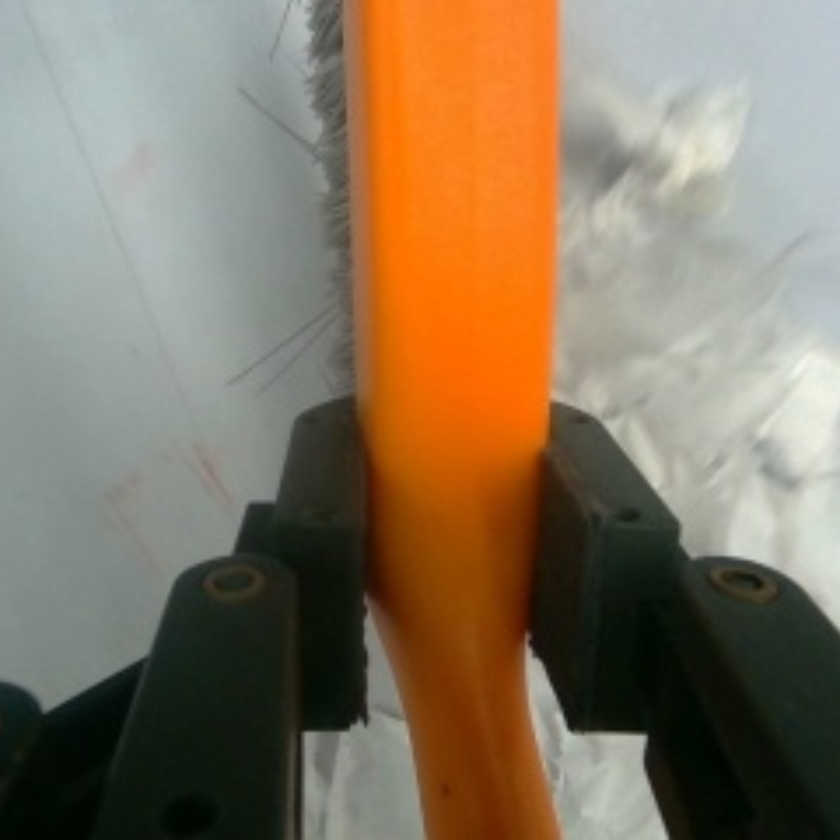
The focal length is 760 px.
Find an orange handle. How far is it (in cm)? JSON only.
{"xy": [453, 78], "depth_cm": 8.0}
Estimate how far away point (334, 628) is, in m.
0.077
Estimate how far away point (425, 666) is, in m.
0.094
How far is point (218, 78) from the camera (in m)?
0.196
